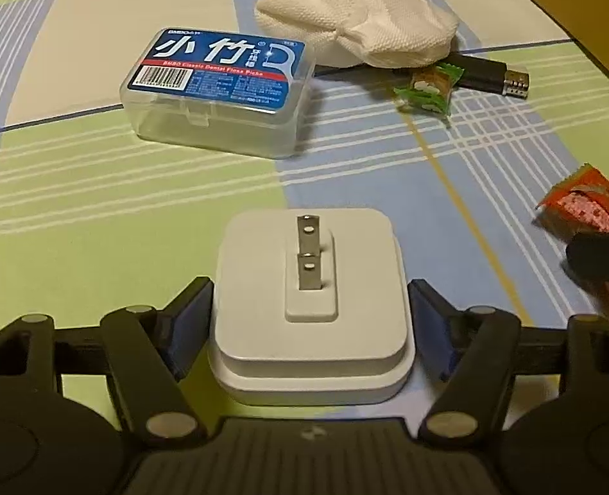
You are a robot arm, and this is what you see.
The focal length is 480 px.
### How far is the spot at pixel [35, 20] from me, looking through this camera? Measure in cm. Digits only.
29.0

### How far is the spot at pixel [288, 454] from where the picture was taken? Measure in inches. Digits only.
2.4

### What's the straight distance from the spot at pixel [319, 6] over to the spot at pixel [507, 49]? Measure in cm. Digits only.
13.2

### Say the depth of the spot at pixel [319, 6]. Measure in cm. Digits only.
21.9

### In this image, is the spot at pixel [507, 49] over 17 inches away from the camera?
No

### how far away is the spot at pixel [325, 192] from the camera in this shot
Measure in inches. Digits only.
8.0

